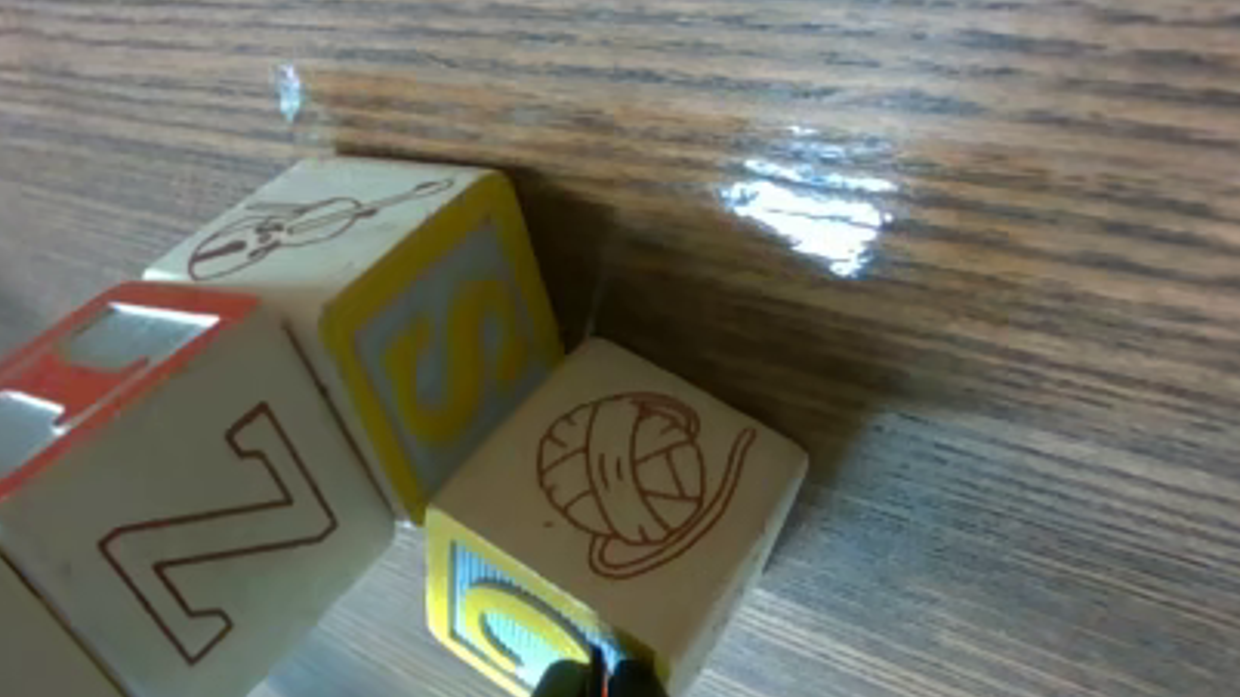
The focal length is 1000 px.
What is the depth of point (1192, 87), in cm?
6.6
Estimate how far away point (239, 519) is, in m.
0.09
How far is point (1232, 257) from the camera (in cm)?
7.1
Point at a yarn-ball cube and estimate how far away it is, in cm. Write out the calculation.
Pixel: (615, 510)
Opposite edges: (504, 690), (686, 382)
Span in the image = sqrt((686 - 504)^2 + (690 - 382)^2) = 358 px
Actual span ≈ 3.8 cm
Distance from the camera = focal length * actual span / span in the image = 1000 * 3.8 / 358 = 10.6 cm
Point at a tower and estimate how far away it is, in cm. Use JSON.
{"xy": [183, 498], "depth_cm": 8.6}
